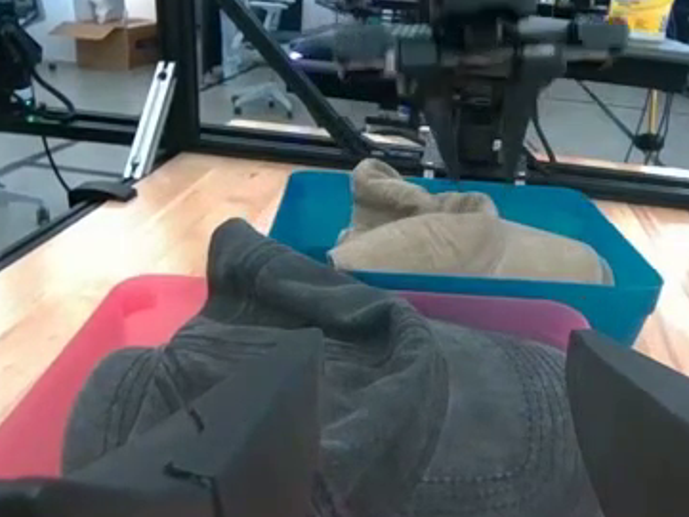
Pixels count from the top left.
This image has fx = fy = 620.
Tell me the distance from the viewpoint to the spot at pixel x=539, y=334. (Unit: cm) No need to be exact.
34cm
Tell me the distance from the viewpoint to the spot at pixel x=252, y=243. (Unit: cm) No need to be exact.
30cm
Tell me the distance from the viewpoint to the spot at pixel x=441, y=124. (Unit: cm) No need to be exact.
40cm
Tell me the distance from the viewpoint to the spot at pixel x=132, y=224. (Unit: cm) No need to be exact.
58cm
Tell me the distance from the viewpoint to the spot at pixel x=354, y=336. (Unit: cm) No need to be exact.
27cm
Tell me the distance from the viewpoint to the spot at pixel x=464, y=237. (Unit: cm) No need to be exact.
39cm
